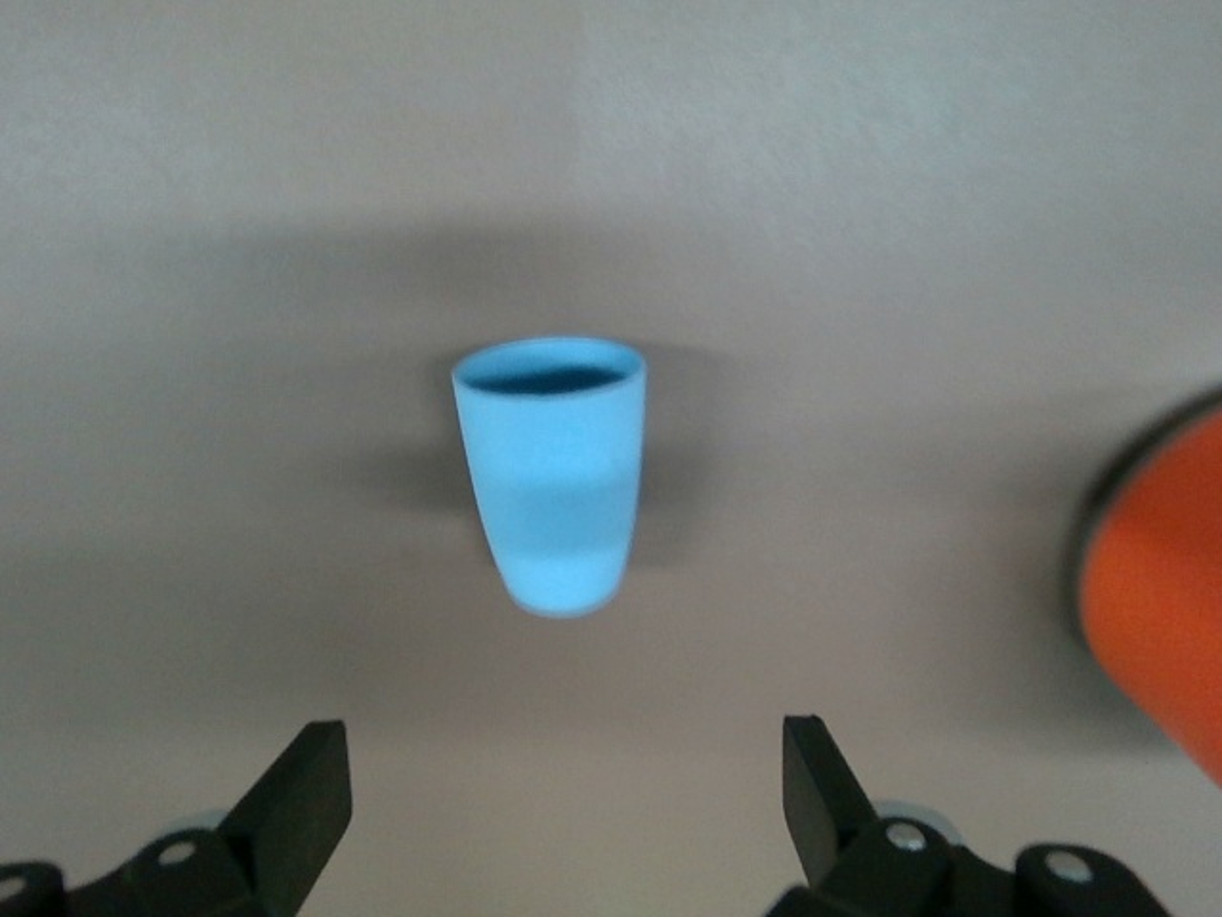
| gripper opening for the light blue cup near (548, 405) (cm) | 6.9 |
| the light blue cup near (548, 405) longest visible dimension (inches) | 4.8 |
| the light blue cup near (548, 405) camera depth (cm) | 27.7 |
